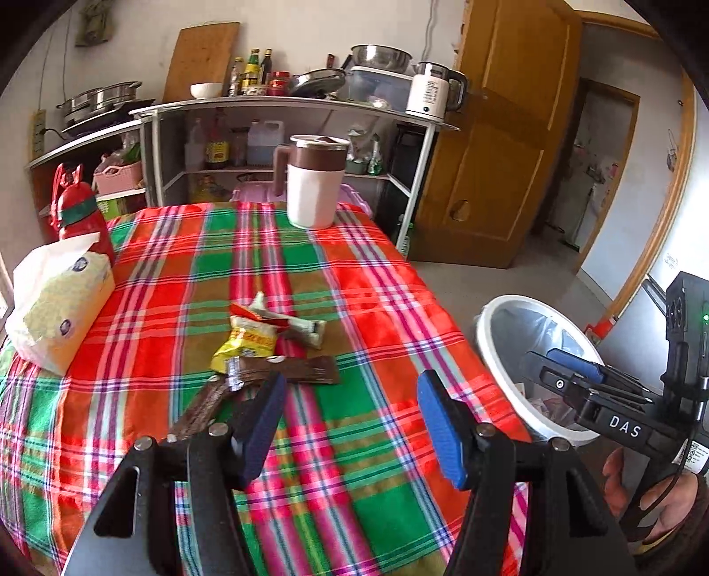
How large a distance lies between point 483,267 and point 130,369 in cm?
169.1

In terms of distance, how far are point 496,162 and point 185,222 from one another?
1.334 meters

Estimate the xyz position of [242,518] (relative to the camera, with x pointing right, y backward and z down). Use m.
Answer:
(-0.066, -0.119, 0.131)

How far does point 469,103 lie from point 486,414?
123.1cm

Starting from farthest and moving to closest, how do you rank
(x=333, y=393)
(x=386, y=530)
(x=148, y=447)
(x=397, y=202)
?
(x=397, y=202) > (x=333, y=393) > (x=386, y=530) > (x=148, y=447)

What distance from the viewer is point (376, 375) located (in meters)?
0.223

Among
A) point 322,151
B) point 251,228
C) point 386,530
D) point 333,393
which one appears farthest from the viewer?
point 251,228

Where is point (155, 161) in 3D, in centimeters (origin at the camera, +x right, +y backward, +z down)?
(-68.0, -67.3, -50.2)

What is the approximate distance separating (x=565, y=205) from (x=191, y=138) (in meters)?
3.533

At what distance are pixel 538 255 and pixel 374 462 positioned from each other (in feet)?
8.219

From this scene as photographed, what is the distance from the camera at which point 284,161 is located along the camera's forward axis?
15.03 inches

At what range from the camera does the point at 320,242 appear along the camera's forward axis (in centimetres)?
36.7

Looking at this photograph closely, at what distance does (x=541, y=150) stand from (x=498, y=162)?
1.079 ft

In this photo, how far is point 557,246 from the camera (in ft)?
7.929

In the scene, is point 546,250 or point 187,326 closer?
point 187,326

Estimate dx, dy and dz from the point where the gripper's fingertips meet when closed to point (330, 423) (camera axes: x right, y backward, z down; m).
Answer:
(-0.014, -0.054, 0.051)

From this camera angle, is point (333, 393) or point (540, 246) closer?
point (333, 393)

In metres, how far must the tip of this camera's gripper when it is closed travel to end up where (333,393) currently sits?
0.083

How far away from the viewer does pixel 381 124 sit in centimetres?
113.2

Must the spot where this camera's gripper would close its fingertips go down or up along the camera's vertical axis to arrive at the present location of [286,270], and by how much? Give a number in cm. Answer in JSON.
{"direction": "up", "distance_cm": 7.6}

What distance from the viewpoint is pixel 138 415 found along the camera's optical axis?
0.149 metres

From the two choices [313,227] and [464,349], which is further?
[313,227]

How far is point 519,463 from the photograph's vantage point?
0.058 meters

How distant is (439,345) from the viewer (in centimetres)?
26.2

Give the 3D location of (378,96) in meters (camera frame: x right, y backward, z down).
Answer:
(0.116, -0.892, -0.872)

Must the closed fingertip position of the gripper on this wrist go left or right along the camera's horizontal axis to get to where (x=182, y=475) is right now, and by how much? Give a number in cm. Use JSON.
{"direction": "left", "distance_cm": 5.3}

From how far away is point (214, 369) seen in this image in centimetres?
18.9
